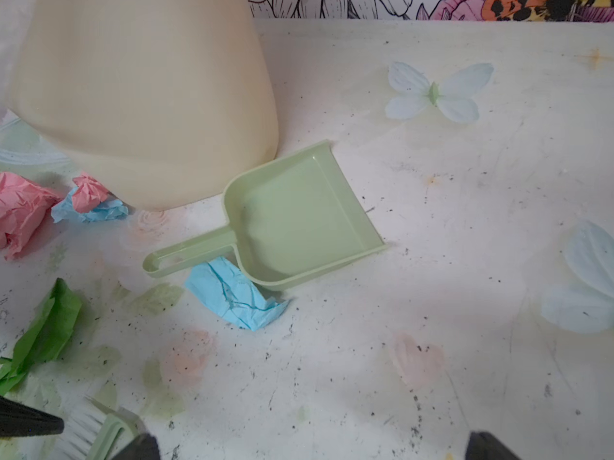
Input: From this vantage point, how far off is the dustpan near (299, 220)?
Output: 0.297 metres
Input: Tell me if the blue scrap near (234, 295) is beyond 0.11 metres from the camera. Return a boolean.
Output: true
Input: Estimate the camera's range to the spot at pixel (97, 325).
Output: 0.290 metres
Input: How far is the dustpan near (299, 220) located from the spot at pixel (206, 171)?
Output: 0.096 metres
Input: I'd like the distance from the camera to the spot at pixel (206, 171).
Output: 0.305 metres
